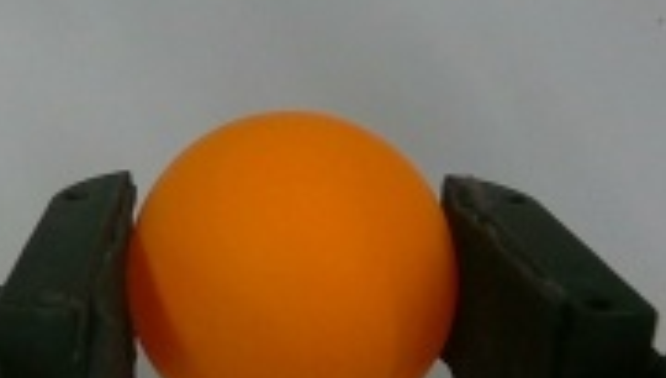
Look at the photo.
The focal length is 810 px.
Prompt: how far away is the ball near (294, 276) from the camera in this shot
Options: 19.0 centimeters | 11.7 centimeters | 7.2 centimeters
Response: 7.2 centimeters

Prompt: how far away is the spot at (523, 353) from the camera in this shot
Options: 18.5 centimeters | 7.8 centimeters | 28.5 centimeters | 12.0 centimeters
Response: 7.8 centimeters

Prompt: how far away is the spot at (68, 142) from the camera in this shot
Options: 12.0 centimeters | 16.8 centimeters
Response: 16.8 centimeters

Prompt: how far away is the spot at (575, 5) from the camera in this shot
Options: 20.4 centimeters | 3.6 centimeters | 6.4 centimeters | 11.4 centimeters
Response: 20.4 centimeters

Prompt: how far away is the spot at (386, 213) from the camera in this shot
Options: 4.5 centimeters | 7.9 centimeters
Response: 7.9 centimeters

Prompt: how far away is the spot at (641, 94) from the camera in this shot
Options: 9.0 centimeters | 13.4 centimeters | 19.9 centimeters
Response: 19.9 centimeters

